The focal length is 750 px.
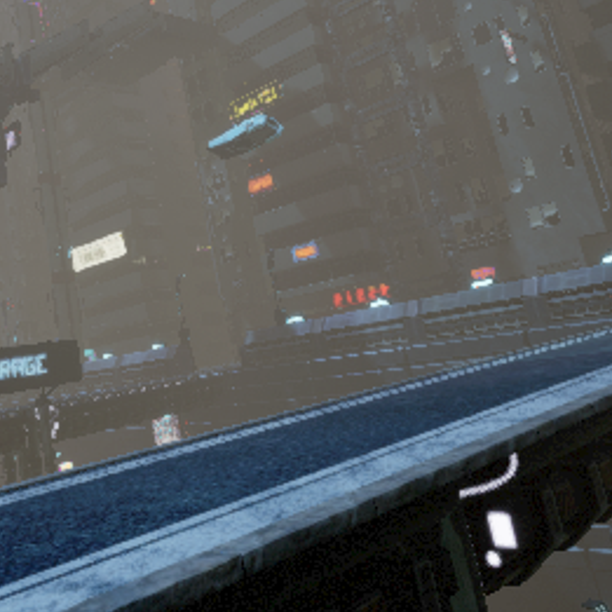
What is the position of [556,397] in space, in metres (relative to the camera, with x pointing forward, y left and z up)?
(9.27, -2.62, -0.89)

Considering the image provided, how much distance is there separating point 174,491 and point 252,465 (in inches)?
40.1

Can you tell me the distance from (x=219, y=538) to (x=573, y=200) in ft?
148

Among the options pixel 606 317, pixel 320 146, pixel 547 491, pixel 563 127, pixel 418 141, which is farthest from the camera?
pixel 320 146

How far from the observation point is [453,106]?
52910mm

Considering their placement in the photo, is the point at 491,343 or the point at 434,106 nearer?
the point at 491,343

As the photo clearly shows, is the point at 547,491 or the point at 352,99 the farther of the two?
the point at 352,99

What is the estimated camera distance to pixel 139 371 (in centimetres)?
5348

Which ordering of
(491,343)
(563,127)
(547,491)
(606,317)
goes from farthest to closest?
(563,127)
(491,343)
(606,317)
(547,491)

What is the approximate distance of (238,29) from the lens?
186 ft

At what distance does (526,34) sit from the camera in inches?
1847

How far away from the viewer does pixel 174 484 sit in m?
7.06

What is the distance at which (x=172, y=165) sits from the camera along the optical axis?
74.7 metres

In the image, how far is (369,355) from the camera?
4095 cm

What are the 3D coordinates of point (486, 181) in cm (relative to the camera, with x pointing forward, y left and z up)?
(5402, -1187, 884)

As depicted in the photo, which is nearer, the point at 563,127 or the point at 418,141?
the point at 563,127

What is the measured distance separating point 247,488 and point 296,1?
2060 inches

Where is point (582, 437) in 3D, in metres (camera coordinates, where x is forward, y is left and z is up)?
(10.13, -3.11, -1.42)

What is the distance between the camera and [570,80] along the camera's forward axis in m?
46.0

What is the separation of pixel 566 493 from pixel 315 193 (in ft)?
149

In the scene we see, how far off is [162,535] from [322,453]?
2732 millimetres

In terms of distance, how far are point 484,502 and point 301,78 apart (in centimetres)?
4772

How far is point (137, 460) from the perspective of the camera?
913 centimetres
